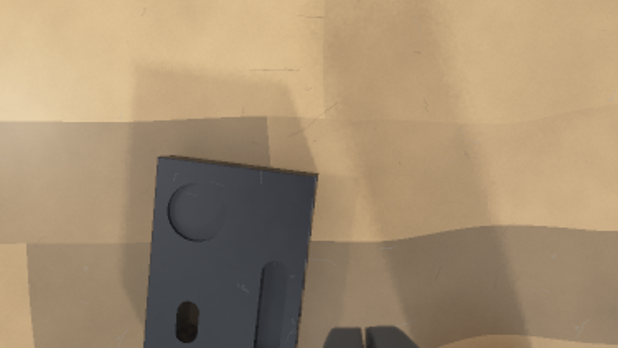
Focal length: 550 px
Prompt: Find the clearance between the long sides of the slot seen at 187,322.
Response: 1.0 centimetres

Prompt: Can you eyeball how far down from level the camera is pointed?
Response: 85°

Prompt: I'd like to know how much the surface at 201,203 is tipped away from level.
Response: 0°

